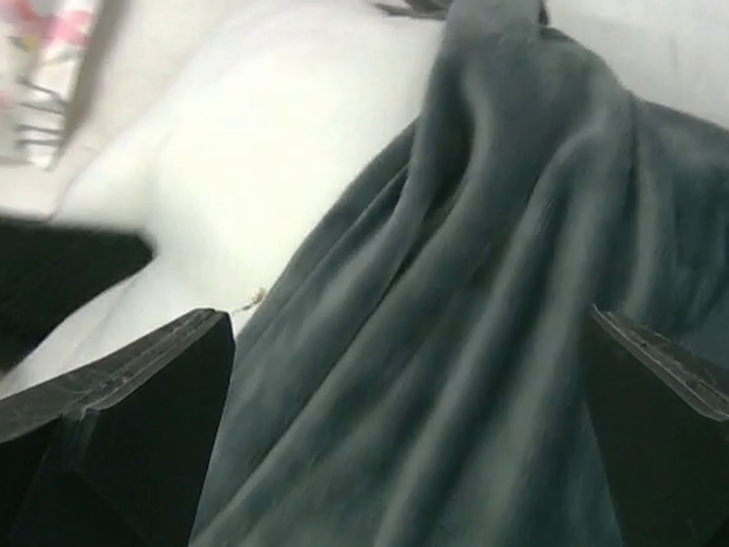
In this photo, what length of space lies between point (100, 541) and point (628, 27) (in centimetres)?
45.2

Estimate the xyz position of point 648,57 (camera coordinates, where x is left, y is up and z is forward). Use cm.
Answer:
(-19.4, 14.8, 42.4)

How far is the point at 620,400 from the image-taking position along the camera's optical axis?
12.1 centimetres

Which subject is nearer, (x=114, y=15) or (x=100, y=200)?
(x=100, y=200)

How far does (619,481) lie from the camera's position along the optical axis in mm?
122

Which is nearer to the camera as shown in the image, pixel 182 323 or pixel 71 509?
pixel 71 509

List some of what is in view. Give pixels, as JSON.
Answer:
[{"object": "wrinkled pillowcase", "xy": [541, 301]}, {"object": "pillow", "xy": [258, 152]}]

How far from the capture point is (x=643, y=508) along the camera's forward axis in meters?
0.110

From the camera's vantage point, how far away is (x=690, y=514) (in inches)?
3.62

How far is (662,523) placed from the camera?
4.04 inches

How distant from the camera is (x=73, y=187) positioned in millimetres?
313

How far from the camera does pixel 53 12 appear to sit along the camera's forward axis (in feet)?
1.726

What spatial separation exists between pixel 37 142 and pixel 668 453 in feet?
1.879

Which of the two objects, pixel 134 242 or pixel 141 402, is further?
pixel 134 242

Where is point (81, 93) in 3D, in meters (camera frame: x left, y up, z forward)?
(0.243, 0.156, 0.564)

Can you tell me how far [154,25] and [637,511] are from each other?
0.551m

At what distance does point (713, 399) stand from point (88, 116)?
570mm

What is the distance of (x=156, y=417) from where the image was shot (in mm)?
111
